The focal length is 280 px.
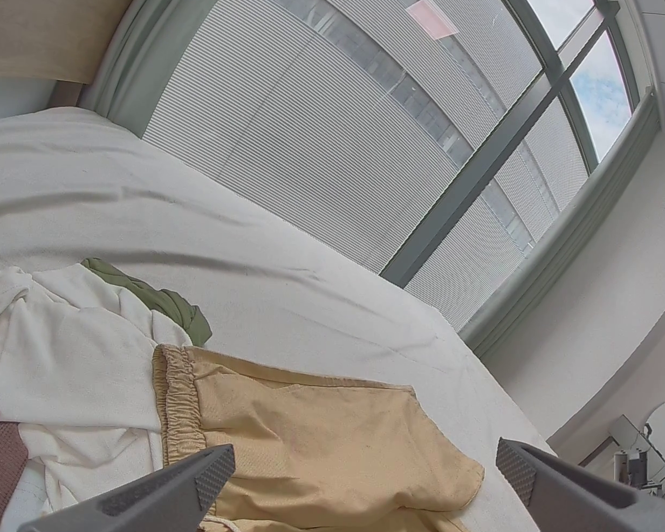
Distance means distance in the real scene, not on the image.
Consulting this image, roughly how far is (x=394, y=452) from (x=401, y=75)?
54.65 inches

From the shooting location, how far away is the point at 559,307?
1.594 metres

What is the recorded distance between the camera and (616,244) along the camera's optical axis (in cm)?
142.4

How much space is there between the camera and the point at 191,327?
28.5 centimetres

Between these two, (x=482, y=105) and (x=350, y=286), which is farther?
(x=482, y=105)

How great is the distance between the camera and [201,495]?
0.197 feet

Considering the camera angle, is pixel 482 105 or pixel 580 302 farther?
pixel 580 302

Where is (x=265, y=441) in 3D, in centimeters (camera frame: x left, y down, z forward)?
(6.1, 14.6, 20.6)

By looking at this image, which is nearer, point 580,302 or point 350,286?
point 350,286

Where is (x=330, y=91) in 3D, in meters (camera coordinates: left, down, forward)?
(0.019, -0.732, 1.090)

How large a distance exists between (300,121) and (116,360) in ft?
3.785

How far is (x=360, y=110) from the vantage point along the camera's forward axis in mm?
1157

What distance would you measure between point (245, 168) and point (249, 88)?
315mm

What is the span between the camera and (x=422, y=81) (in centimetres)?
115.2

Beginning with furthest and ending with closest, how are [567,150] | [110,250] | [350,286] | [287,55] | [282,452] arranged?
1. [567,150]
2. [287,55]
3. [350,286]
4. [110,250]
5. [282,452]

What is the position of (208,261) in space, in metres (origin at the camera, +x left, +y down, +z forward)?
(0.216, -0.011, 0.473)

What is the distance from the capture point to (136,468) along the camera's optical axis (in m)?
0.134

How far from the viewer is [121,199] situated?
0.455 metres

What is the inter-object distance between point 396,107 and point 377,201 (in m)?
0.452

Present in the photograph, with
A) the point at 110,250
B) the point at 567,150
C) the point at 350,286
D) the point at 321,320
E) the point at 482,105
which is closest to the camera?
the point at 110,250

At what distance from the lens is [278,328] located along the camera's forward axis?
1.449 feet

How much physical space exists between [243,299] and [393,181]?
110.9cm

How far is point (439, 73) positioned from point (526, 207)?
97.5 cm
